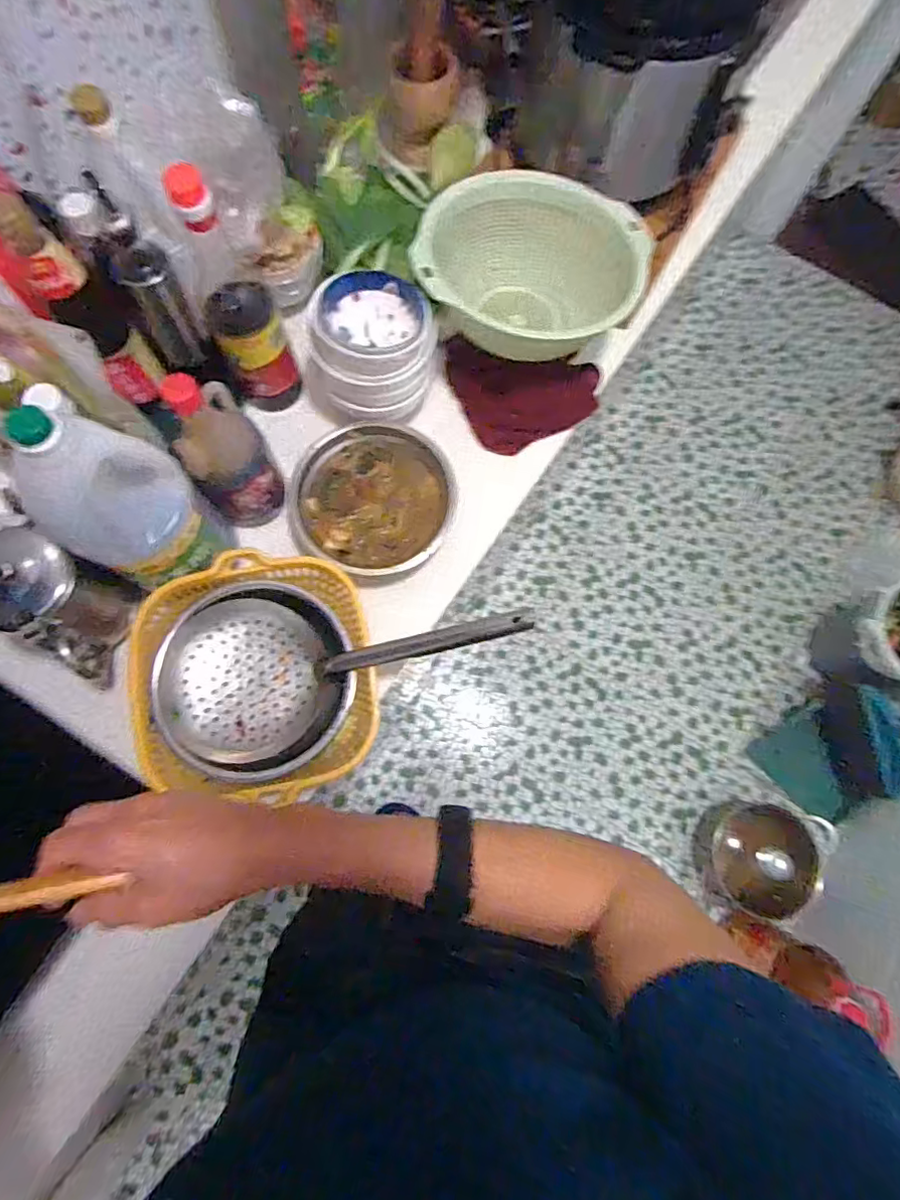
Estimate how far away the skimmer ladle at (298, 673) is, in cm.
55.8
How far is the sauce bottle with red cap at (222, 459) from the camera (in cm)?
57.5
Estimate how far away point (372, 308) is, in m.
0.60
